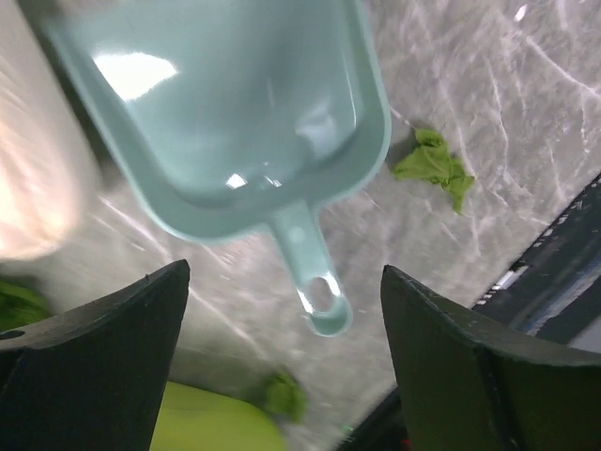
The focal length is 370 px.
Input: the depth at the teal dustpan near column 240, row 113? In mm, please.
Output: 205 mm
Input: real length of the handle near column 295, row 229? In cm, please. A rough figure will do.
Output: 8 cm
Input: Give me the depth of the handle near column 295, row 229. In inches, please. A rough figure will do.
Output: 9 in
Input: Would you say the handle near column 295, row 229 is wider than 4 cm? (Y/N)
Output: N
